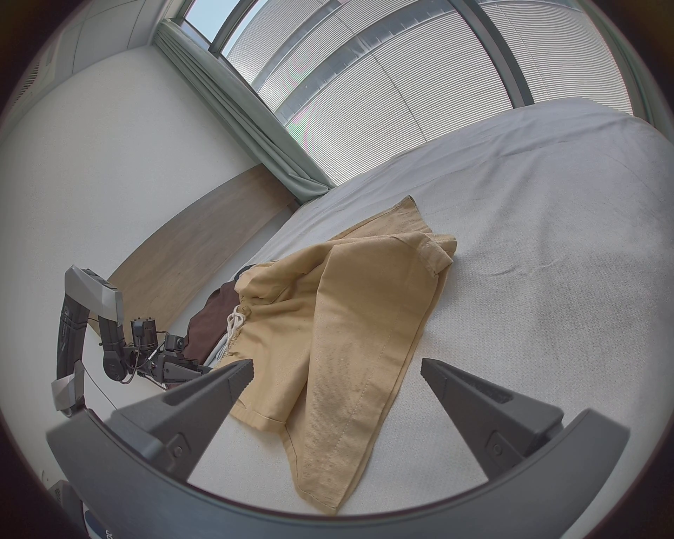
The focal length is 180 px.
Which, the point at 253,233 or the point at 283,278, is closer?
the point at 283,278

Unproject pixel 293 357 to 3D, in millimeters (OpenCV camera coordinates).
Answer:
(-45, 92, 178)

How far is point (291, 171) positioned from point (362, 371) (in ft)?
4.27

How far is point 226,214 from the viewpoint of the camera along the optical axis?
984 mm

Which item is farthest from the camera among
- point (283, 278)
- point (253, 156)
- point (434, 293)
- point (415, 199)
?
point (253, 156)

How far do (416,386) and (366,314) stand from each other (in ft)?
0.23

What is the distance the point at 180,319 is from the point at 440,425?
3.496ft

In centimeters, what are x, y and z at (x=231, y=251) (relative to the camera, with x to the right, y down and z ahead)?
(-61.1, -10.7, 97.3)

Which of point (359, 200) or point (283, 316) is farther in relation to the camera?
point (359, 200)

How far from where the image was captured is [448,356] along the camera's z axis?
11.1 cm

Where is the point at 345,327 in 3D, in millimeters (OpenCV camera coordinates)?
(9, 51, 156)

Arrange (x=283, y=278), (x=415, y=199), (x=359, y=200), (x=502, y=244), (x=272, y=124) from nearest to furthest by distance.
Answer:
(x=502, y=244) → (x=283, y=278) → (x=415, y=199) → (x=359, y=200) → (x=272, y=124)

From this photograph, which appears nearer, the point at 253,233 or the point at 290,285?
the point at 290,285

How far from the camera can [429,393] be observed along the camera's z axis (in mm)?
102

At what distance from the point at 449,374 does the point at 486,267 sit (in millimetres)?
126

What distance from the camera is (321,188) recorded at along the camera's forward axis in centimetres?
119.9

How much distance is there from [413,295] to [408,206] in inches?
9.04

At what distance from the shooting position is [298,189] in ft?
3.93

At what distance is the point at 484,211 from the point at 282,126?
4.199 feet

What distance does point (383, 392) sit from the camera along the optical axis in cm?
12.0

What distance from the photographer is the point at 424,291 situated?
120 millimetres

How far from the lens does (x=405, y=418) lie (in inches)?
3.83

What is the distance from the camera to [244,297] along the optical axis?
36.7 centimetres
